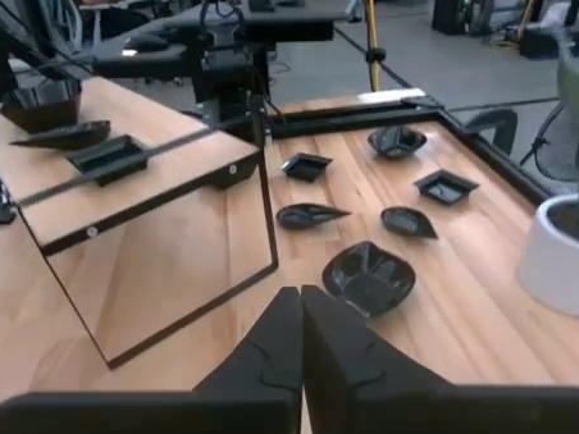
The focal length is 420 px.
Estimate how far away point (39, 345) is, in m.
0.404
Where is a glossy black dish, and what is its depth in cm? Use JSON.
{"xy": [405, 222], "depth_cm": 49.4}
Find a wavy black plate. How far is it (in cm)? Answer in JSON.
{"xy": [65, 138], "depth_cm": 39.7}
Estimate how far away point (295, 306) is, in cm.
9.0
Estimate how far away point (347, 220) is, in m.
0.526
